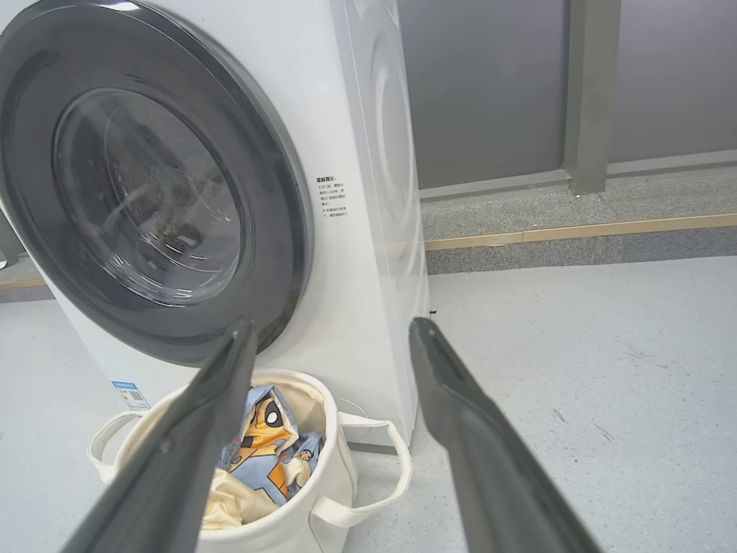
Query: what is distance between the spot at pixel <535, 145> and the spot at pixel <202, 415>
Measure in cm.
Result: 148.6
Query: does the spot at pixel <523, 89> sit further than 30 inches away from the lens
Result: Yes
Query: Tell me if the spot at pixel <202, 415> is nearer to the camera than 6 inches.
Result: Yes
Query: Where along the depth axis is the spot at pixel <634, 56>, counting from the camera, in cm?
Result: 116.7
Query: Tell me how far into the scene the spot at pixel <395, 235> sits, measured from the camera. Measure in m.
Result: 0.577
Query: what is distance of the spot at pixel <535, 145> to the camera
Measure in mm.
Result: 1351
